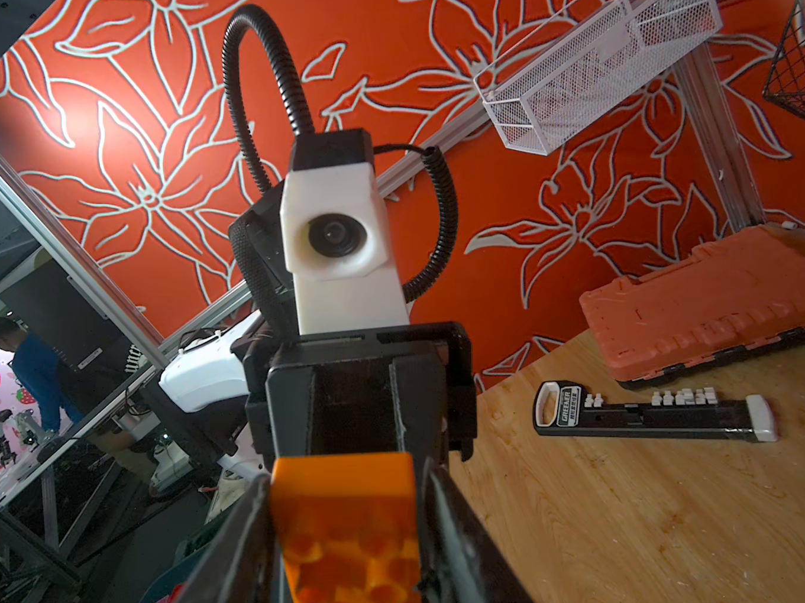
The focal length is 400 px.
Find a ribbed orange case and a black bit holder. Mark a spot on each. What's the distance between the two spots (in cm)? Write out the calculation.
Ribbed orange case: pixel (715, 312), depth ≈ 54.2 cm
Black bit holder: pixel (654, 412), depth ≈ 53.1 cm
Difference in the image plane ≈ 15.5 cm
Depth difference = 54.2 - 53.1 = 1.1 cm
Distance = √(difference in the image plane² + depth difference²) = √(15.5² + 1.1²) = 15.5 cm
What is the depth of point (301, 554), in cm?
8.5
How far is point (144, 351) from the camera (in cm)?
73.4
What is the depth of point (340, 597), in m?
0.087
